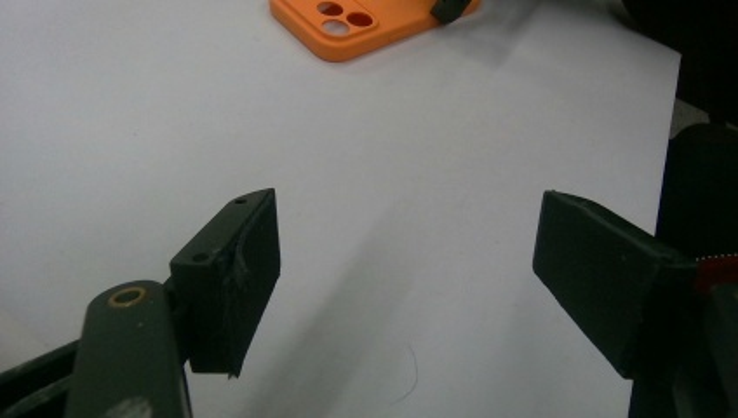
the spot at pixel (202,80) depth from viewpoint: 20.6 cm
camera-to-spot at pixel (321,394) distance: 13.1 cm
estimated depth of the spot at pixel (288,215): 16.8 cm
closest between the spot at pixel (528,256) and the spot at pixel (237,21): The spot at pixel (528,256)
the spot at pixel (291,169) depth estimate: 18.2 cm
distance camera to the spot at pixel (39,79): 19.0 cm
